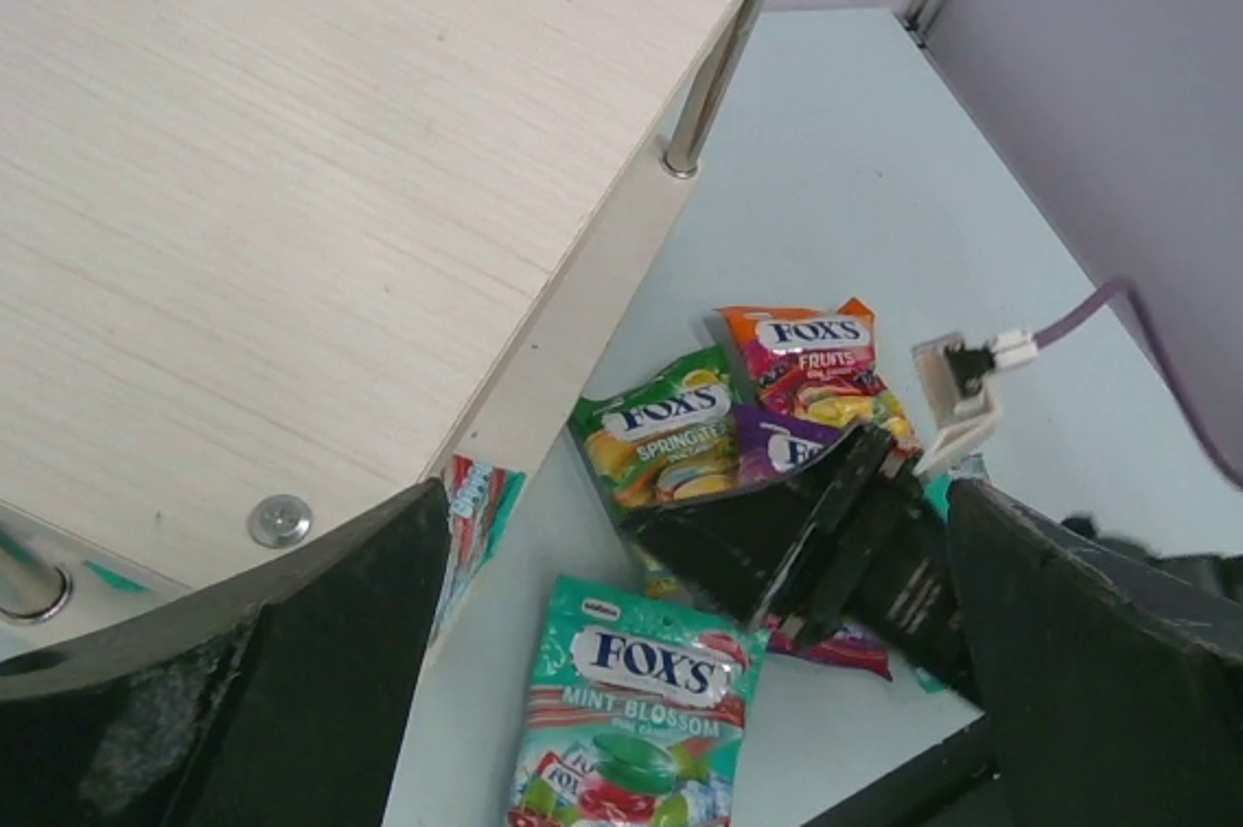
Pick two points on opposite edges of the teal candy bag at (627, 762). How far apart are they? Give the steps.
Physical span ~ 12.1 cm
Opposite edges: (525, 737), (731, 789)
Apparent span = sqrt((731 - 525)**2 + (789 - 737)**2) = 212 px
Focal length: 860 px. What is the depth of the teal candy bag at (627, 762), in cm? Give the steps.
Distance = focal length * physical span / apparent span = 860 * 12.1 / 212 = 49.1 cm
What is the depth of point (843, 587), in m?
0.348
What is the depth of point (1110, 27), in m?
0.855
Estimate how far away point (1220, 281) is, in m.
0.827
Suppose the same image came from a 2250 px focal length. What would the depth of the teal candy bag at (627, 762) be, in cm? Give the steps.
Distance = focal length * physical span / apparent span = 2250 * 12.1 / 212 = 128.4 cm
